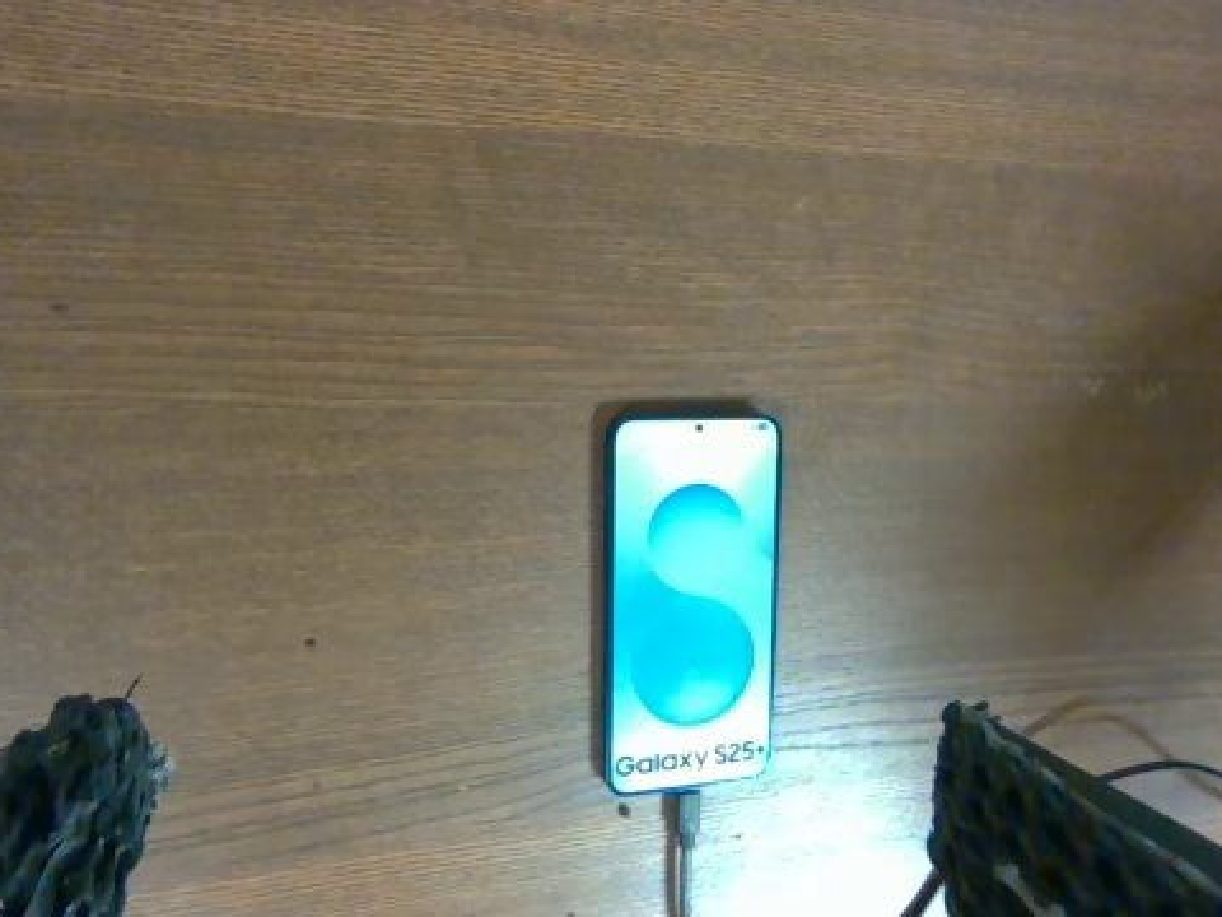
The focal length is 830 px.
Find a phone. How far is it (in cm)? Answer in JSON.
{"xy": [696, 467], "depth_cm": 33.7}
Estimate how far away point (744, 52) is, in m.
0.338
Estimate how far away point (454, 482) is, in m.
0.320
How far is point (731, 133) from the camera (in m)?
0.339
